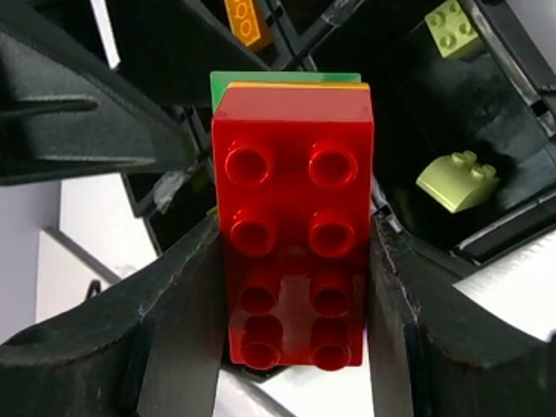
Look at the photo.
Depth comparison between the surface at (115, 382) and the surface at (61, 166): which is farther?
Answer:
The surface at (61, 166)
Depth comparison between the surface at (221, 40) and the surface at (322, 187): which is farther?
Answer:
The surface at (221, 40)
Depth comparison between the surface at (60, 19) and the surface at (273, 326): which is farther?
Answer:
The surface at (60, 19)
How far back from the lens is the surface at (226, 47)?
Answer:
22.6 cm
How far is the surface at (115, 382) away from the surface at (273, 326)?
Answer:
8.2 cm
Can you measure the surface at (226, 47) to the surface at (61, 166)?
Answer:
7.4 cm
